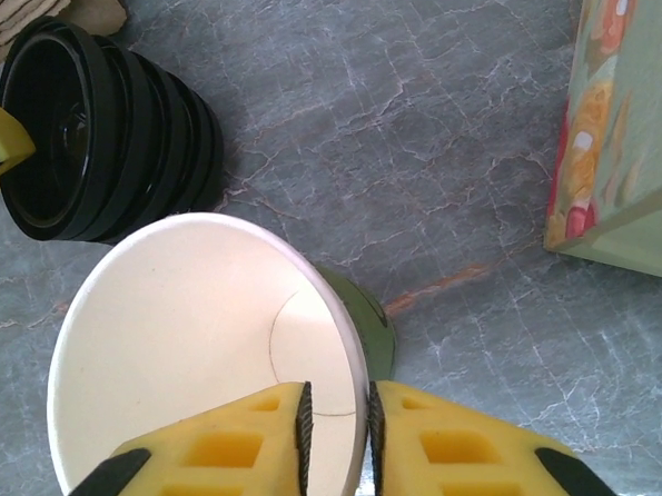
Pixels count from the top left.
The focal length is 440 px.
Q: From the camera, how far is the cup at pixel (102, 130) in centimeters? Answer in JSON.
A: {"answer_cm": 16.3}
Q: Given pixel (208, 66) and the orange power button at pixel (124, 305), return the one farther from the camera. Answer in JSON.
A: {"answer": null}
